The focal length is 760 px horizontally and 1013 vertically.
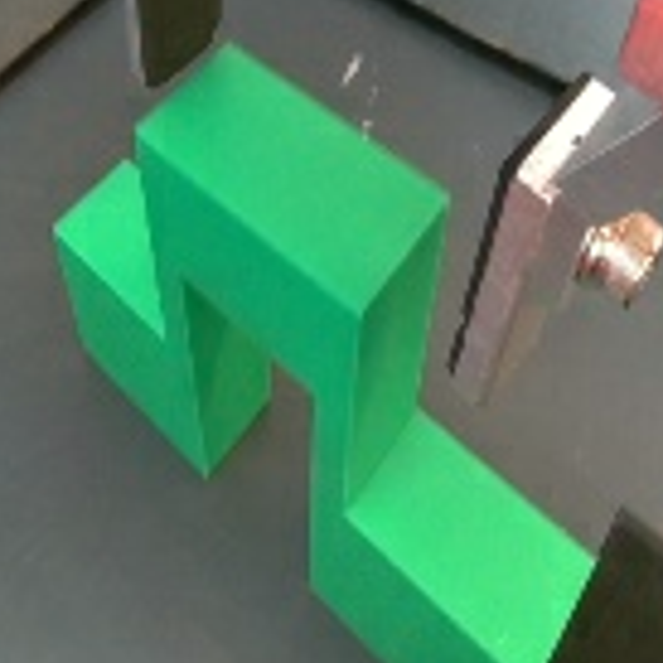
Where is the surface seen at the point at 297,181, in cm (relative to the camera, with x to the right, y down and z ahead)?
(-0.7, -2.3, 15.4)

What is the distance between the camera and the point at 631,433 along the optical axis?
0.249 metres

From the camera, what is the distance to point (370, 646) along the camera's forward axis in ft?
0.690

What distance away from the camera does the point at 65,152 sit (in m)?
0.303

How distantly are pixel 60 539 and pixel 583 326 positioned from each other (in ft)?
0.594

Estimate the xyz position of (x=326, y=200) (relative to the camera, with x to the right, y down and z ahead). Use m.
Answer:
(-0.001, -0.019, 0.152)

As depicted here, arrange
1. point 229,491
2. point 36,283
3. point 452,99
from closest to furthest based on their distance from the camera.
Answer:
point 229,491, point 36,283, point 452,99

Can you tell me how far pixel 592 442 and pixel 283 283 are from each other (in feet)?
0.451

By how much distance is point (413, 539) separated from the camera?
179 millimetres

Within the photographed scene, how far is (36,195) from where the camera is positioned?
0.290m

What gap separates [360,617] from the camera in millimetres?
205

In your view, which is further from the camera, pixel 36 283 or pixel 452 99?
pixel 452 99

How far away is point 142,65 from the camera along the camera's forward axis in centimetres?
16.1

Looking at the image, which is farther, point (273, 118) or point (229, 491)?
point (229, 491)

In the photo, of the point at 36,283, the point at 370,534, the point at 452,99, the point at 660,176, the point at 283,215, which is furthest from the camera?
the point at 452,99

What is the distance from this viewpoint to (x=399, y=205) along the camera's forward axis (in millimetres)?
152

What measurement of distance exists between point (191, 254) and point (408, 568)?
73 millimetres

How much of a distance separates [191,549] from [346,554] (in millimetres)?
55

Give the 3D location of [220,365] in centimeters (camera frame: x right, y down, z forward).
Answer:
(-3.2, 0.7, 21.3)

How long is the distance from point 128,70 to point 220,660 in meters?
0.205

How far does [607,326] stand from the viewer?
0.270m

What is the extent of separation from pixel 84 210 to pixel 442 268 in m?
0.128

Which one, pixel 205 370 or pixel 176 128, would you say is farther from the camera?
pixel 205 370
